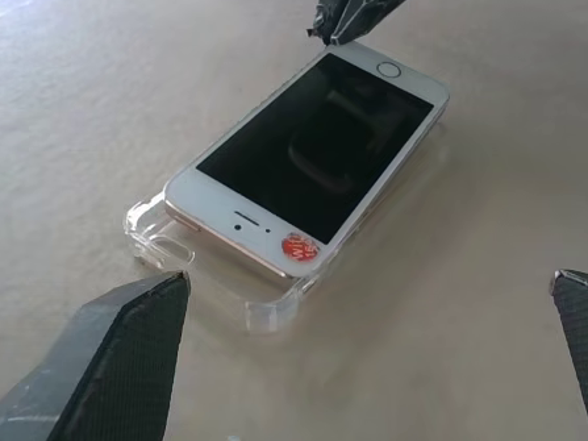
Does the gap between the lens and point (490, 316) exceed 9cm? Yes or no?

Yes.

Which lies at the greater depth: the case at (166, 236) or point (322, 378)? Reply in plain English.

Between the case at (166, 236) and point (322, 378), the one lying at greater depth is the case at (166, 236).

